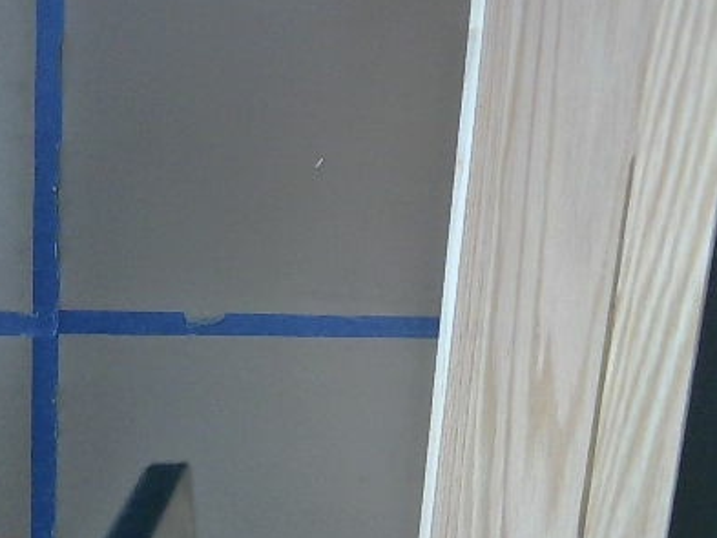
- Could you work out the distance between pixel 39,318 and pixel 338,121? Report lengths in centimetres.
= 14.4
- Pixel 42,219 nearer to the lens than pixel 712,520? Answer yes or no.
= no
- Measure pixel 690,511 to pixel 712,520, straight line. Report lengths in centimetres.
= 0.5
